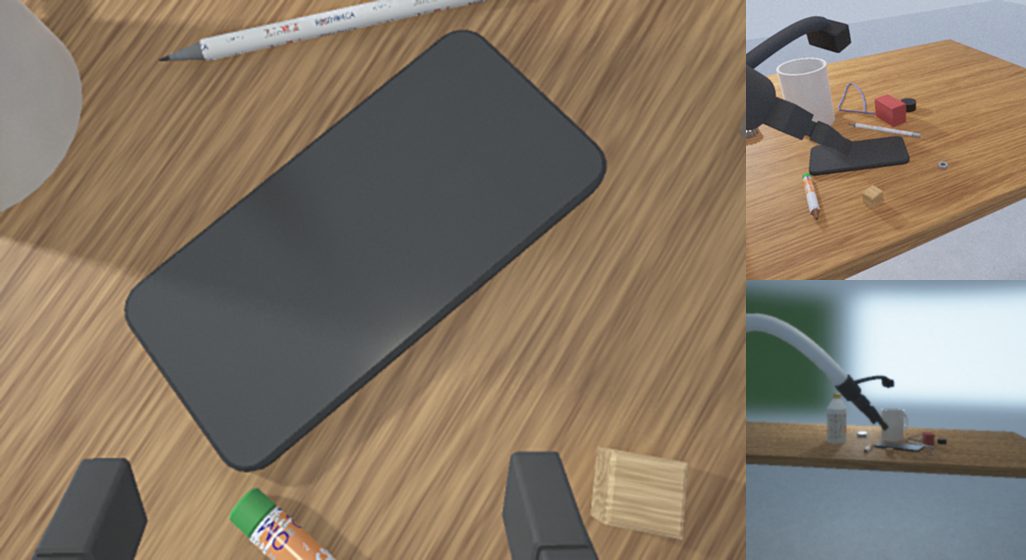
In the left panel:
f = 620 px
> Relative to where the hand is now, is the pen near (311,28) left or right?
Left
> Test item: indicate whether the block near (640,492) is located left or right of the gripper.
Right
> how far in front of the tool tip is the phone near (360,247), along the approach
Around 0.099 metres
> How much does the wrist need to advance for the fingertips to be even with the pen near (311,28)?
Around 0.161 metres
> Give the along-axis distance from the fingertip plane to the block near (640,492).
Around 0.031 metres
